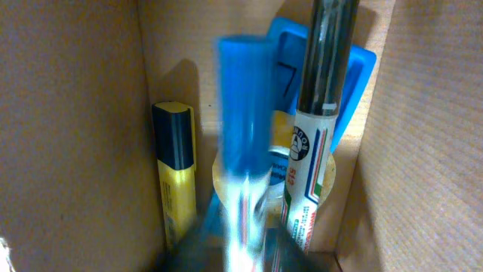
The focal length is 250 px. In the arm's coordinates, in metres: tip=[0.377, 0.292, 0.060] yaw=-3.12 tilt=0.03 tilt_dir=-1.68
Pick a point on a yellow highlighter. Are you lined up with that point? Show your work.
Yellow highlighter: pixel (173, 115)
Spot straight below the gripper: (239, 148)
Error right in the picture ≈ -0.034 m
Error up in the picture ≈ 0.028 m
Picture right, in the arm's axes = (cos(yaw), sin(yaw)) = (cos(-3.12), sin(-3.12)) = (-1.000, -0.022)
Picture up, in the arm's axes = (-sin(yaw), cos(yaw)) = (0.022, -1.000)
Move = error right × picture right + error up × picture up = -0.034 × (-1.000, -0.022) + 0.028 × (0.022, -1.000) = (0.035, -0.027) m
Target = tip + move = (0.377, 0.292) + (0.035, -0.027) = (0.412, 0.265) m
Distance to move = √(0.035² + (-0.027)²) = 0.044 m
Lined up (within 0.02 m)? 0.044 ≥ 0.02, so no
